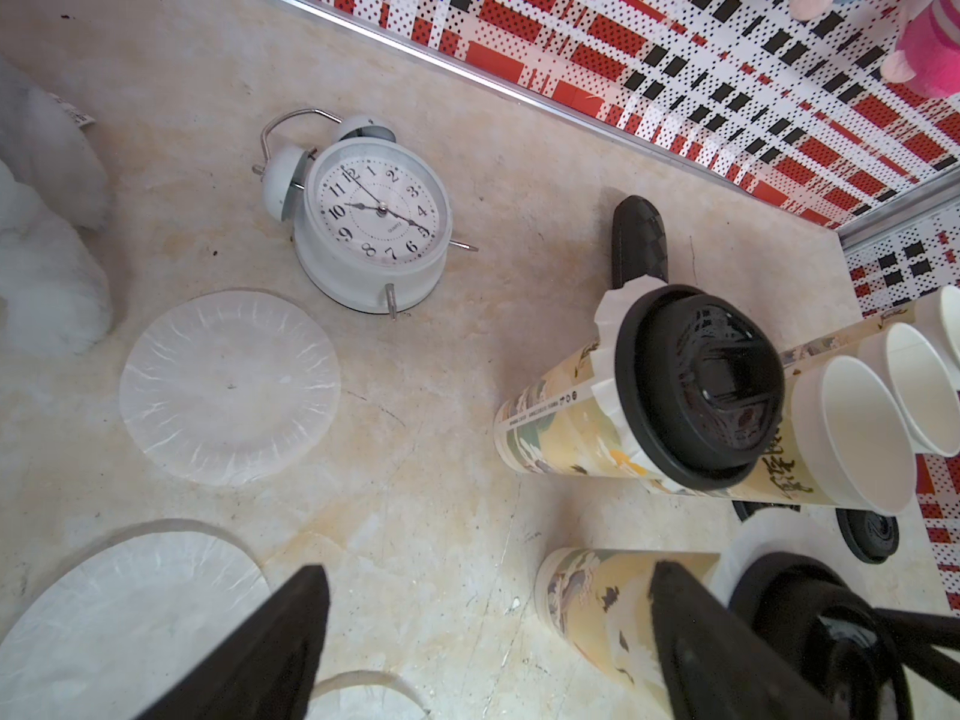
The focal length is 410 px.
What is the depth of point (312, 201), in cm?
26.5
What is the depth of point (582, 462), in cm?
23.0
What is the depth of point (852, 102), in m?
0.517
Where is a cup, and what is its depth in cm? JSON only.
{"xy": [944, 313], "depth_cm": 33.6}
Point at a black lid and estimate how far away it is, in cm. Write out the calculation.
Location: (696, 358)
Edges: (620, 329), (768, 444)
Size in the image = sqrt((768 - 620)^2 + (444 - 329)^2) = 187 px
True size ≈ 7.9 cm
Depth = focal length * true size / size in the image = 410 * 7.9 / 187 = 17.3 cm
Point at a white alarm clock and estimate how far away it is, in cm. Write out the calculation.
Location: (364, 201)
Edges: (294, 243), (425, 162)
Size in the image = sqrt((425 - 294)^2 + (243 - 162)^2) = 154 px
True size ≈ 11.1 cm
Depth = focal length * true size / size in the image = 410 * 11.1 / 154 = 29.6 cm
